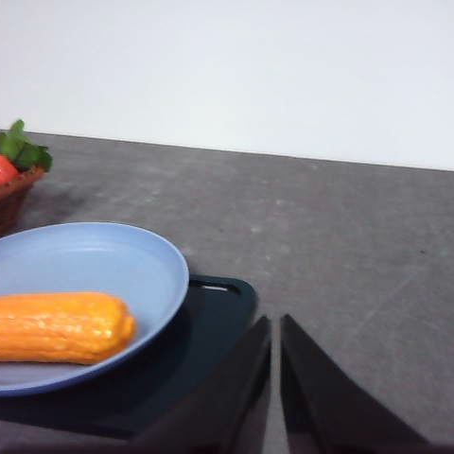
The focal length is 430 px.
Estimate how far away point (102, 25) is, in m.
0.66
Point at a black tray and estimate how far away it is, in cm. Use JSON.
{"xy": [203, 326], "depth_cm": 33.6}
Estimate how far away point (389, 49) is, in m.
0.62
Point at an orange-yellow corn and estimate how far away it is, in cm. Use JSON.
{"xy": [47, 328], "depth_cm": 27.3}
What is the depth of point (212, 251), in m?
0.44
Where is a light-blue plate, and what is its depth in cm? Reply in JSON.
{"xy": [85, 260], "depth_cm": 39.4}
